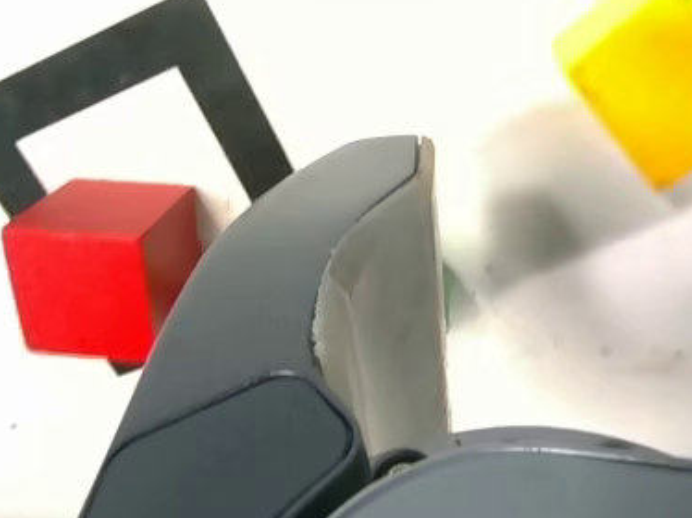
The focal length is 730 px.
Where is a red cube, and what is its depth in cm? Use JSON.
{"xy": [102, 256], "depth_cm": 19.5}
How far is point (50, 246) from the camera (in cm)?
19.5
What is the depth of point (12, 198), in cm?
23.5
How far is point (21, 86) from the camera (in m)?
0.220
